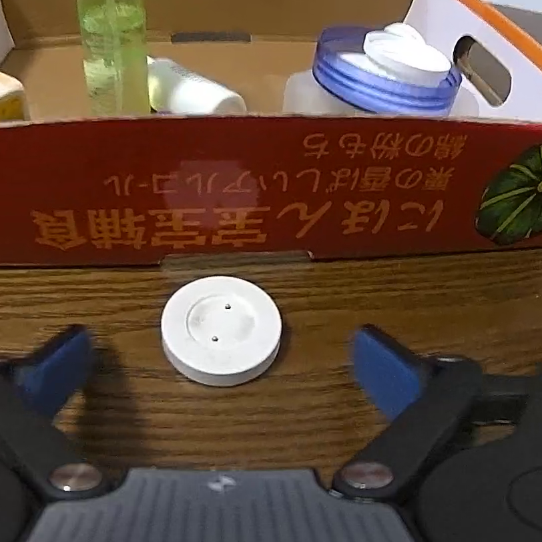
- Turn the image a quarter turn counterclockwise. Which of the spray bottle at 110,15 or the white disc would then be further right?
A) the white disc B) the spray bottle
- A
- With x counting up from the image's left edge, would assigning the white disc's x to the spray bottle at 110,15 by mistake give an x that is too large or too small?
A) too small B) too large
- B
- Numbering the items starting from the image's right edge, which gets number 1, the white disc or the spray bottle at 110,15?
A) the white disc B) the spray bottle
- A
